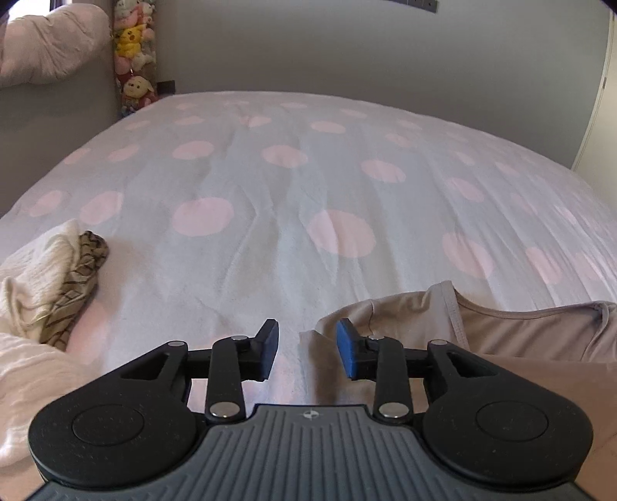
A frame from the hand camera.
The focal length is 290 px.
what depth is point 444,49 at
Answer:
Roughly 1169 mm from the viewpoint.
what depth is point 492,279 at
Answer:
Roughly 270 mm from the viewpoint.
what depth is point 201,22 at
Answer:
Roughly 1142 mm from the viewpoint.
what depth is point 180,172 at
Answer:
Roughly 362 mm from the viewpoint.
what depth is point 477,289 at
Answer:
Roughly 257 mm from the viewpoint.
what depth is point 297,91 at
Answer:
Roughly 1437 mm from the viewpoint.
